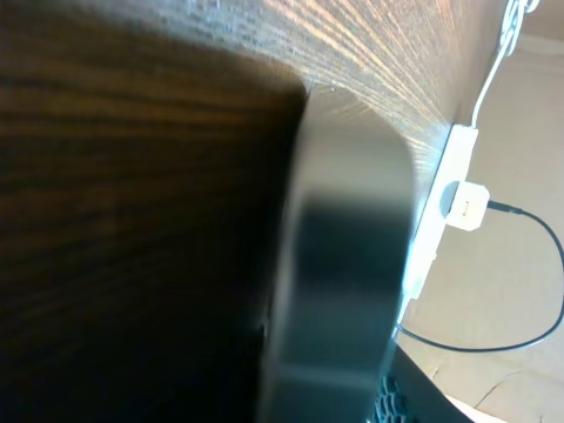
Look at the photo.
Q: Using depth, how far is the white adapter at 461,202 from the socket at 436,223, in cm? No need to be exact.
A: 4
Q: I'd like the distance from the camera to the white adapter at 461,202. Answer in cm. No need to be exact.
A: 38
Q: How do the spot at pixel 457,25 and the socket at 436,223 compare, which is closer to the camera?
A: spot at pixel 457,25
Q: Looking at this photo, is the spot at pixel 508,28 farther from the camera than the spot at pixel 450,139? Write 1 for yes and 0 for no.
A: 1
Q: Estimate depth: the spot at pixel 314,55. Answer in cm. No need to be exact.
A: 8
Q: Find which of the spot at pixel 403,31 and the spot at pixel 450,185 lies farther from the camera.
A: spot at pixel 450,185
Q: From where this photo was taken, how far away is the spot at pixel 203,307, in cm? No need to be exact.
A: 7
